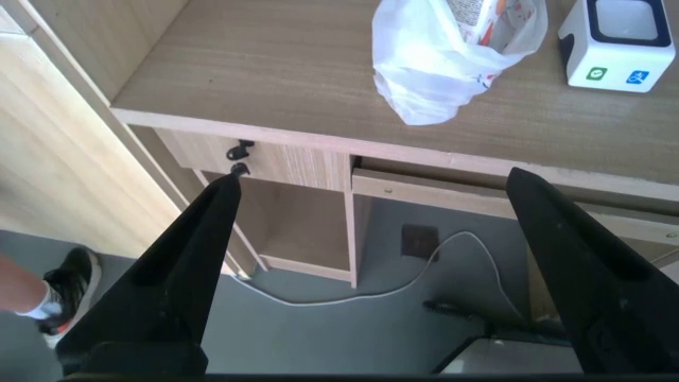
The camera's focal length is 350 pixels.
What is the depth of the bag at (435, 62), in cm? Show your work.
Actual size ≈ 15.8 cm
Edge pixels: (373, 62), (518, 62)
Apparent size = 518 - 373 = 145 px
Depth = focal length * actual size / apparent size = 350 * 15.8 / 145 = 38.1 cm
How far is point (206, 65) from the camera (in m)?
0.497
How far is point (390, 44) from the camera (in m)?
0.357
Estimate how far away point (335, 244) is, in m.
1.002
